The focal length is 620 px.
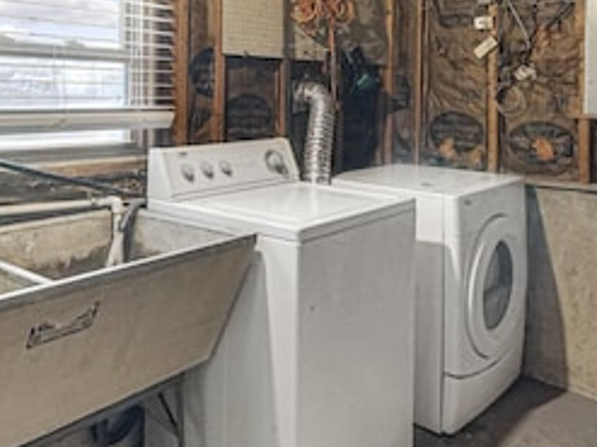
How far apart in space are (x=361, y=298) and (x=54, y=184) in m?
1.15

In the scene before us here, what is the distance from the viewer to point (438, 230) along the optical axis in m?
2.60

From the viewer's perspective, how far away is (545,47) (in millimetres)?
3055

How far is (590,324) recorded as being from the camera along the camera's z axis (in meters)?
3.14

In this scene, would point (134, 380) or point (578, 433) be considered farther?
point (578, 433)

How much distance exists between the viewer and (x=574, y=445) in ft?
9.19

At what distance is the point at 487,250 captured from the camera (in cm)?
276

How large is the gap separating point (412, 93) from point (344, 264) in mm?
1780

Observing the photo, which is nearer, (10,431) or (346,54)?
(10,431)

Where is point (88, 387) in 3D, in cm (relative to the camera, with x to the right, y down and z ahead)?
(-56, 42, 171)

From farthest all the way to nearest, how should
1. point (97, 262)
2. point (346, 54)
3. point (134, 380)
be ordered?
point (346, 54) → point (97, 262) → point (134, 380)

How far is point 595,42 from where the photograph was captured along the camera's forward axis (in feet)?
9.14

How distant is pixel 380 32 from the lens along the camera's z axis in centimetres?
343

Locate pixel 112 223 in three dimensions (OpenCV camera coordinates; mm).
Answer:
(-674, -15, 2220)

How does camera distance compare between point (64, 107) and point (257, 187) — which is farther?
point (257, 187)

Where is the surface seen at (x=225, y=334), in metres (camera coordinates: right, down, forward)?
(-0.25, 0.34, 2.12)

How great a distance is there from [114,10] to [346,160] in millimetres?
1554

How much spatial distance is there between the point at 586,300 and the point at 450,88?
125 centimetres

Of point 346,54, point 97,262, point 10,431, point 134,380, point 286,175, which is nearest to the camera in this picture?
point 10,431

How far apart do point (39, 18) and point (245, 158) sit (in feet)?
3.16

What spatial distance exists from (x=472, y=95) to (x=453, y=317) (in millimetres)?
1310

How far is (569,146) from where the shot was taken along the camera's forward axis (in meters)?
3.09

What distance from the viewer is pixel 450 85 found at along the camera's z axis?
3.43 metres
